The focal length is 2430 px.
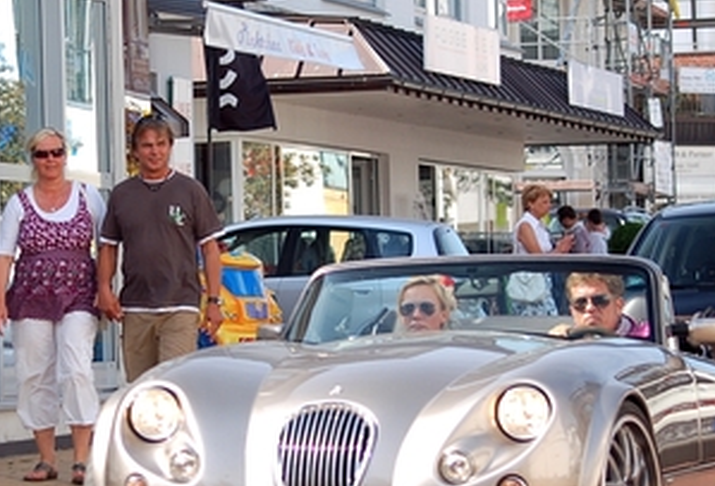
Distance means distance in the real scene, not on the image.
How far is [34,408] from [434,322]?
186 inches

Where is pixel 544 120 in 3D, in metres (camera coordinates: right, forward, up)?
(2.67, 35.22, 1.75)

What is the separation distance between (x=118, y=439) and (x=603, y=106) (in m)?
28.9

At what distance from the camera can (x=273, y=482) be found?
8.11 m

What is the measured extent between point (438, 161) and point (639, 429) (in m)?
27.7

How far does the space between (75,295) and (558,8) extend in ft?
142

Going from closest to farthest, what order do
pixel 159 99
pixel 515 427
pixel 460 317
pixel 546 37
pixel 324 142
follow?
pixel 515 427 → pixel 460 317 → pixel 159 99 → pixel 324 142 → pixel 546 37

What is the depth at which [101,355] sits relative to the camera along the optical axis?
18.4 m

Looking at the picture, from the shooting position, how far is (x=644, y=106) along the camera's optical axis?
57.4 m

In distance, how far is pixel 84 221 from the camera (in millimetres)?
13755

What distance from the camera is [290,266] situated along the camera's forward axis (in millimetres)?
20190

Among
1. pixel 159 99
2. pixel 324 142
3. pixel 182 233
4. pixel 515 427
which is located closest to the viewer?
pixel 515 427

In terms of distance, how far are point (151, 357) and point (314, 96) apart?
16.1m

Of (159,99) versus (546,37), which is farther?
(546,37)

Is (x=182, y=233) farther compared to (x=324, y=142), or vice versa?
(x=324, y=142)

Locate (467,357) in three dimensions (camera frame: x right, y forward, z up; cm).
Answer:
(39, 857, -40)

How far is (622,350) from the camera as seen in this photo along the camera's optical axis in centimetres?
917

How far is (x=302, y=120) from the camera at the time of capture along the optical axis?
30490 mm

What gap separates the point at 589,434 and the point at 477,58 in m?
22.8

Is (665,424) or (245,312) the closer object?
(665,424)

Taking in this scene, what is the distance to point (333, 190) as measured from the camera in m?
32.1

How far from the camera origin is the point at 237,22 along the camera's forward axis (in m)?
20.0

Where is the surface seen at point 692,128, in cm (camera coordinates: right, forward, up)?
(988, 7278, 339)
